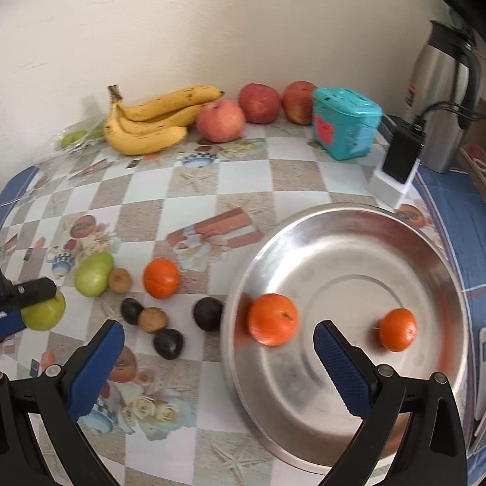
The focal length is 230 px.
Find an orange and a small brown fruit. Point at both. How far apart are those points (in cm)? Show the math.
Orange: pixel (161, 277), depth ≈ 19.6 cm
Small brown fruit: pixel (119, 280), depth ≈ 21.4 cm
Offset across the image ≈ 4.9 cm
Depth offset = 21.4 − 19.6 = 1.8 cm
Straight-line distance = √(offset across the image² + depth offset²) = √(4.9² + 1.8²) = 5.2 cm
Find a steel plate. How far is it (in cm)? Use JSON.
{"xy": [367, 239], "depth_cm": 19.5}
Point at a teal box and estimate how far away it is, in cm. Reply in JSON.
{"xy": [345, 121], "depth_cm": 21.1}
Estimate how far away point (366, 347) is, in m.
0.16
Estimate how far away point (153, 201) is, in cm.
28.2
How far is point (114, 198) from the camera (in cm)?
30.3
